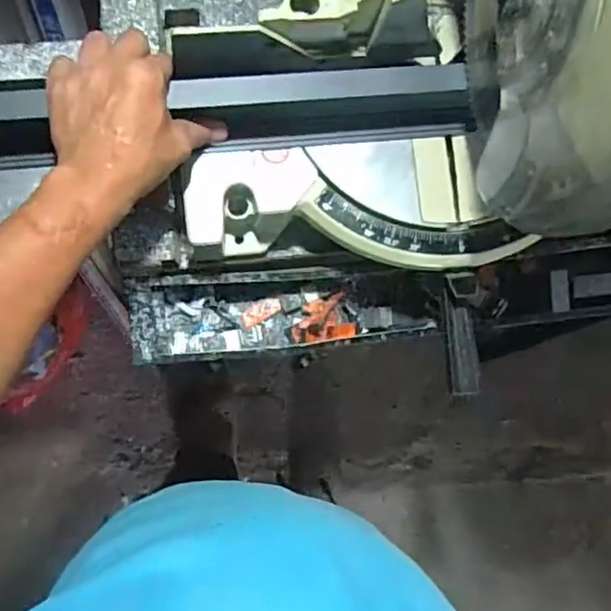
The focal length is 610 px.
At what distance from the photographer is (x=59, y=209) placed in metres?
0.377

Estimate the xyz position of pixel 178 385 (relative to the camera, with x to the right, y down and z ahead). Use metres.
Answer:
(-0.283, 0.177, 1.342)

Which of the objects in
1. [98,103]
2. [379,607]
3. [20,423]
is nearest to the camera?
[379,607]

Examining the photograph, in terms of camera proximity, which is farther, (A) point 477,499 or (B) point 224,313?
(A) point 477,499

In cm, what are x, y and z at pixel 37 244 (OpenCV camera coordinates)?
(-15.9, -3.6, 35.6)

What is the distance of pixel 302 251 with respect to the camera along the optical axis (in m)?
0.578

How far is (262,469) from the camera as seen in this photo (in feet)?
4.440

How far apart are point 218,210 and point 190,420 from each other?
0.917 metres

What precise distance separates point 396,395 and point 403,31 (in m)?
1.029

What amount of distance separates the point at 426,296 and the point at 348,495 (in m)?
0.858

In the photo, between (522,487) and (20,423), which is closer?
(20,423)

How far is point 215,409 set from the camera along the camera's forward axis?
1340mm

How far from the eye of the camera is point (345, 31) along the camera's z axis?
0.466 metres

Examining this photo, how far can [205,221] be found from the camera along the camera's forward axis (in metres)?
0.499

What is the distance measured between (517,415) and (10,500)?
1145 mm

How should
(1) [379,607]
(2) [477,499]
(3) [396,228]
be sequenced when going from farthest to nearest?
1. (2) [477,499]
2. (3) [396,228]
3. (1) [379,607]

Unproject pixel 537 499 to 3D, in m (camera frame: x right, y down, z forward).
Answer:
(0.539, 0.454, 1.445)

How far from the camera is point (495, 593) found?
4.601ft

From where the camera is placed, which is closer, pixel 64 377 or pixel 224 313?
pixel 224 313

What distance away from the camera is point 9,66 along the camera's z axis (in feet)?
1.573

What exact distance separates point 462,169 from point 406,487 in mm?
1002

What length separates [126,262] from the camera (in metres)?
0.520

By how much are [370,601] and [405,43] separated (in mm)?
393
